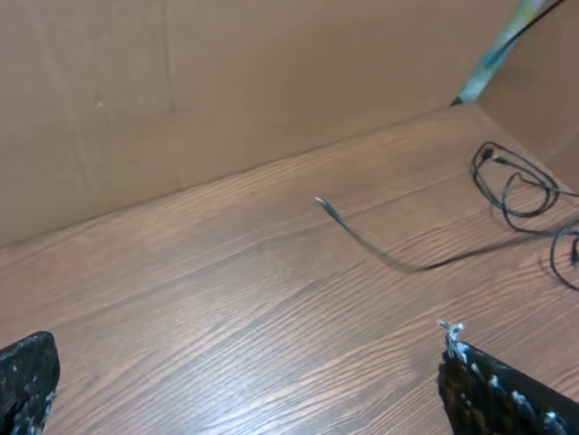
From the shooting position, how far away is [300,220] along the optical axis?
0.712 metres

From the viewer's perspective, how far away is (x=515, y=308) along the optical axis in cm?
67.7

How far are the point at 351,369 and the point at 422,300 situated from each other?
17.3 centimetres

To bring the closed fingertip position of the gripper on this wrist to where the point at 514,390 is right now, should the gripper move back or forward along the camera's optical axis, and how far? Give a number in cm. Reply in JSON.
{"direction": "back", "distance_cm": 2.1}

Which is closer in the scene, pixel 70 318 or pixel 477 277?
pixel 70 318

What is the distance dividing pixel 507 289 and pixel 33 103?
0.767m

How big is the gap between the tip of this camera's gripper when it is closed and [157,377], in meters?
0.499

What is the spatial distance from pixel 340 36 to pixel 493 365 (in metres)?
0.622

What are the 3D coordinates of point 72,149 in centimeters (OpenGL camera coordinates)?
(-30.5, 9.6, -52.4)

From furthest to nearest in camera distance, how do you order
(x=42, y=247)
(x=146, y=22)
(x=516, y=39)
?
(x=516, y=39), (x=42, y=247), (x=146, y=22)

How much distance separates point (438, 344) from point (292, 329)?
226 mm

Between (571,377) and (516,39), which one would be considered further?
(516,39)

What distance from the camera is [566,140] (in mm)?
844

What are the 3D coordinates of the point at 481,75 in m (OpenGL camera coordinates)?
(0.441, 0.328, -0.943)

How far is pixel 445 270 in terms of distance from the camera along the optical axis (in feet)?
2.291

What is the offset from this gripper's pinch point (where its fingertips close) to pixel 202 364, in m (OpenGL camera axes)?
(-0.115, -0.173, -0.450)

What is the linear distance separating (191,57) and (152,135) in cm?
13.6

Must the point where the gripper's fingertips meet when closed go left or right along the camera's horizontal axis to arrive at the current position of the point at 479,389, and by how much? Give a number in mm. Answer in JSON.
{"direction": "right", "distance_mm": 48}

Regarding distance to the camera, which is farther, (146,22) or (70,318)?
(70,318)

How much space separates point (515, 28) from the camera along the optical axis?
853 mm

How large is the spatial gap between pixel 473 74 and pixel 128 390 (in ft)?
3.089

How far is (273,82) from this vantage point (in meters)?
0.622

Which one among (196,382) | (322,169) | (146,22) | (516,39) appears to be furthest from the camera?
(516,39)

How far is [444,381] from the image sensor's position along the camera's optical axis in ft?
0.323

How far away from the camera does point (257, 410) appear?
0.524 m

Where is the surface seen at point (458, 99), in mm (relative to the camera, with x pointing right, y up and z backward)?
(406, 284, -982)

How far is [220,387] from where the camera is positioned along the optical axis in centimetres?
53.2
